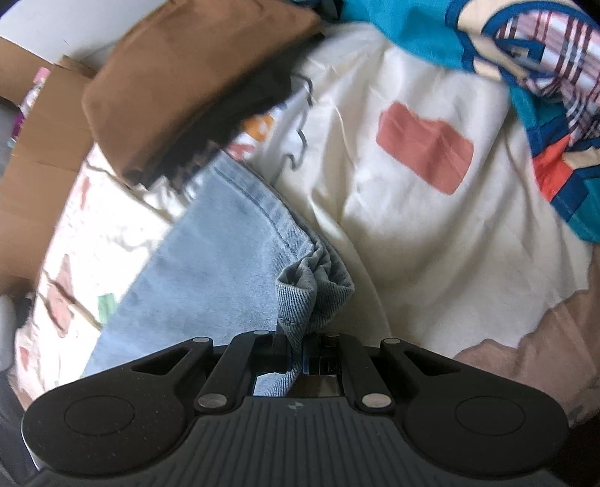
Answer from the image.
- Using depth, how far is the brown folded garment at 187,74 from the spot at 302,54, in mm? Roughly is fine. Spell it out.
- One hundred eleven millimetres
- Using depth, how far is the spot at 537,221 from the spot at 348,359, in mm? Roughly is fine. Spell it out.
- One hundred seventy-one millimetres
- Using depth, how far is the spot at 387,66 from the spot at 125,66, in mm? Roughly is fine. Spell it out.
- Two hundred ninety-seven millimetres
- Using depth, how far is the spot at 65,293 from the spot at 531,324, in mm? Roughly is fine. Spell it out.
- Six hundred sixty-four millimetres
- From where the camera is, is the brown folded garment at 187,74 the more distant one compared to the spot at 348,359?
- Yes
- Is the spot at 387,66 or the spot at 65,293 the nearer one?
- The spot at 387,66
